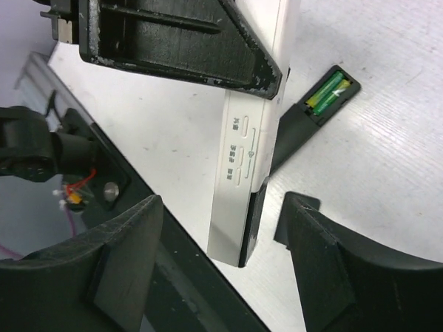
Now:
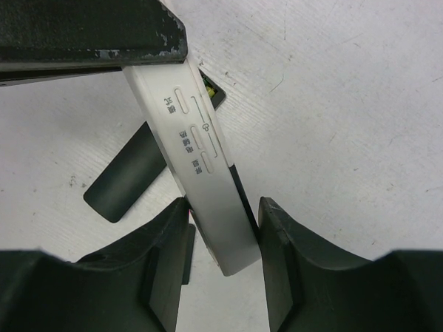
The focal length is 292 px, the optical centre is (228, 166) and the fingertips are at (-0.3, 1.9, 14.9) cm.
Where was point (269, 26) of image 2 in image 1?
[411, 24]
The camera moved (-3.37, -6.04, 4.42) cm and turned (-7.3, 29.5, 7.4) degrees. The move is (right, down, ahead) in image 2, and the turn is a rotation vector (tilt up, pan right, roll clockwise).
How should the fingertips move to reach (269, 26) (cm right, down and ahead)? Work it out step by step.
Match in image 1: (411, 24)
Lens distortion: small
With the camera's turn undone = (411, 24) rotated by (7.3, -29.5, -7.4) degrees = (228, -12)
Parallax in x = 228 - 269 = -41 px
Pixels from centre = 228 - 228 = 0 px
Depth = (focal length * move right - pixels from centre * move ahead) / parallax = (292 * (-3.37) - 0 * 4.42) / (-41) = (-984.04 - 0) / (-41) = -984.04 / (-41) = 24.0 cm
Right of the camera = (x - centre x) * depth / focal length = (269 - 228) * 24.0 / 292 = 3.4 cm
Down from the camera = (y - centre y) * depth / focal length = (26 - 166) * 24.0 / 292 = -11.5 cm
Offset = (right, down, depth) - fingertips = (3.4, -11.5, 24.0) - (-0.3, 1.9, 14.9) = (3.7, -13.4, 9.1) cm
Would closing now pinch that exact spot? no
